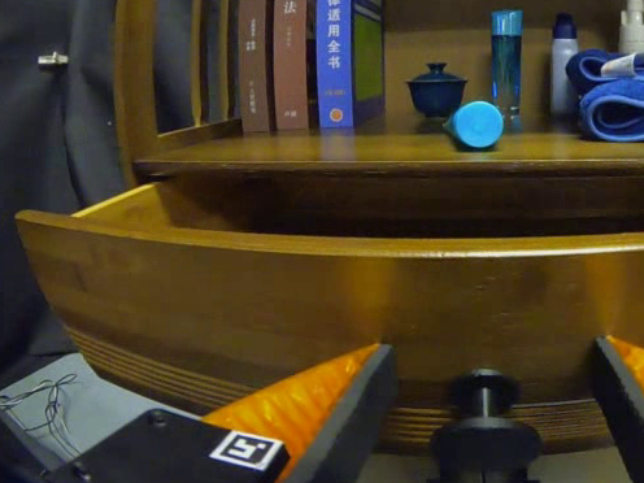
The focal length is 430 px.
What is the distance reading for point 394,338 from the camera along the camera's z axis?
15.0 centimetres

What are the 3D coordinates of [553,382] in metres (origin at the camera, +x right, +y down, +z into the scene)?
(0.081, 0.066, 0.138)

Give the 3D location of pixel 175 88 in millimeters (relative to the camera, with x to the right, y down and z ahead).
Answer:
(-419, -416, 1018)

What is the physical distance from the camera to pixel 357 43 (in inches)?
16.53

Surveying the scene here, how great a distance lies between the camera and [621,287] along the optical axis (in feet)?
0.376

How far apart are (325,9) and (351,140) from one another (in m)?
0.182

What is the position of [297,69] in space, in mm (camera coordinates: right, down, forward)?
(-37, -202, 422)

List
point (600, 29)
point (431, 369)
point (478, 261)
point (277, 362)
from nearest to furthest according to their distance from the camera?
point (478, 261) < point (431, 369) < point (277, 362) < point (600, 29)

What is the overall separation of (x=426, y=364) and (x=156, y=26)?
118.2 cm

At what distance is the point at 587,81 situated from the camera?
0.839 feet

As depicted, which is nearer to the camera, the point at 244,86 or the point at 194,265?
the point at 194,265

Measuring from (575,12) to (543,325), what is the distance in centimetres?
53.6

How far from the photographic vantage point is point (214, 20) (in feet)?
1.262

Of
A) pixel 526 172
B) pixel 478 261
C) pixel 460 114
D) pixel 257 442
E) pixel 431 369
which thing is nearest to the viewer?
pixel 257 442

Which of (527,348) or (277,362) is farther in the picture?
(277,362)

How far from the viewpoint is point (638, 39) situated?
32.9cm

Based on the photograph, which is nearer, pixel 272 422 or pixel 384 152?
pixel 272 422

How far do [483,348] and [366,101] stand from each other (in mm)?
412

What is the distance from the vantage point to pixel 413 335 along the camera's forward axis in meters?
0.147

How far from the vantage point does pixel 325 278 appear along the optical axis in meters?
0.149

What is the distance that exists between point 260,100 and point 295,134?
0.077m

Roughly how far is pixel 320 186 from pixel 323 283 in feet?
0.922

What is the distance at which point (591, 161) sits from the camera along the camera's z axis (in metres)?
0.206
